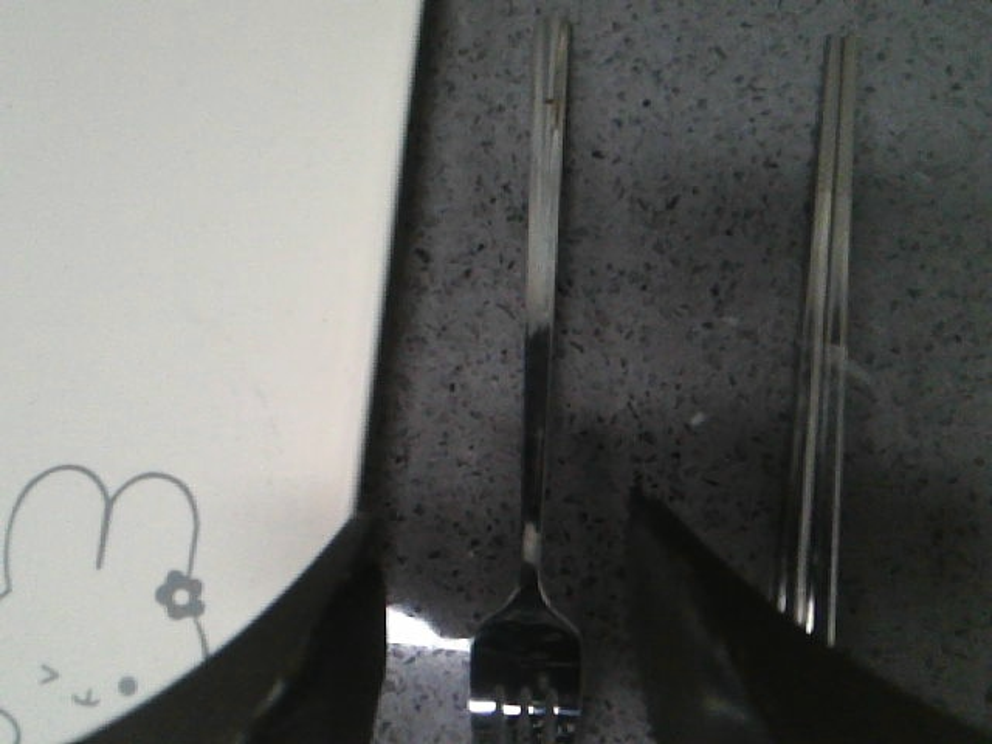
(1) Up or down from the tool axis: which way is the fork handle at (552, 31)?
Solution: Up.
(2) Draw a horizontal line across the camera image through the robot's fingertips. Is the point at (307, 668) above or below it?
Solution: Below.
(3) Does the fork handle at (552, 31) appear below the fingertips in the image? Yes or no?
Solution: No.
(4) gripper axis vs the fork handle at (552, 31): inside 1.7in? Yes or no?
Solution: No.
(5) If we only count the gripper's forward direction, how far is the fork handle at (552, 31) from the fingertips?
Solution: 10.9cm.
